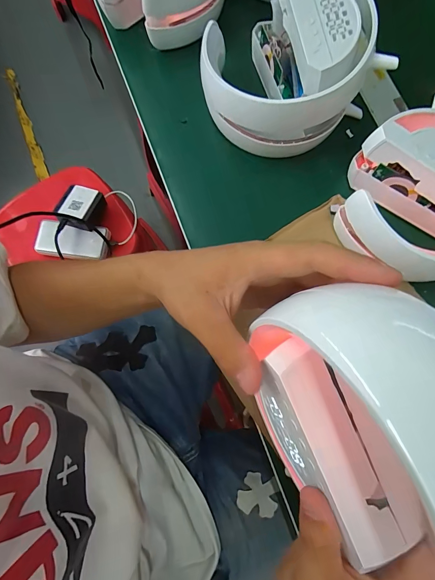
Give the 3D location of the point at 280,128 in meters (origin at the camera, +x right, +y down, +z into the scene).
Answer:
(0.061, -0.151, 0.307)

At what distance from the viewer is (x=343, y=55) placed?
281 millimetres

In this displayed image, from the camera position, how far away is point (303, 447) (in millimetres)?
168

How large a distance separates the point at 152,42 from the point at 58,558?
50.0 cm

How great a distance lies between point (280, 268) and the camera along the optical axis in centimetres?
17.3

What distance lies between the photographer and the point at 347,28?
0.943 feet

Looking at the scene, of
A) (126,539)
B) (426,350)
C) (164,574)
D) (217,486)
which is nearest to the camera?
(426,350)

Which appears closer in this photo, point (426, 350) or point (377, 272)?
point (426, 350)

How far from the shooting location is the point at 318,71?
0.939 feet

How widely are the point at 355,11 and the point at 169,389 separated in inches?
17.61

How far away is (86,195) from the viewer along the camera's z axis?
635 mm

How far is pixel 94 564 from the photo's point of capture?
260 millimetres

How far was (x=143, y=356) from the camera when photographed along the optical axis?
0.422m

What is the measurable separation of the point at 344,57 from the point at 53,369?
0.387 meters

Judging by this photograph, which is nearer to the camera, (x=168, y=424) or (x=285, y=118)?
(x=285, y=118)

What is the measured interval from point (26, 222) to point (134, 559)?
1.979ft

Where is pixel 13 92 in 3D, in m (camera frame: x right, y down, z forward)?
(-0.782, -0.746, 1.264)

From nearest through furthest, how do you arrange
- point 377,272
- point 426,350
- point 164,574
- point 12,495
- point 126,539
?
point 426,350 < point 377,272 < point 12,495 < point 126,539 < point 164,574

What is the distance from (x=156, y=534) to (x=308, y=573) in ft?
0.779

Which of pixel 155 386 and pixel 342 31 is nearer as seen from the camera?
pixel 342 31

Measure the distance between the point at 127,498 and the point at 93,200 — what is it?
0.517 metres

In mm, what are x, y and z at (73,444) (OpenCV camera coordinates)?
(-130, 143, 281)

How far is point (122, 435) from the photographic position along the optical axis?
349 millimetres
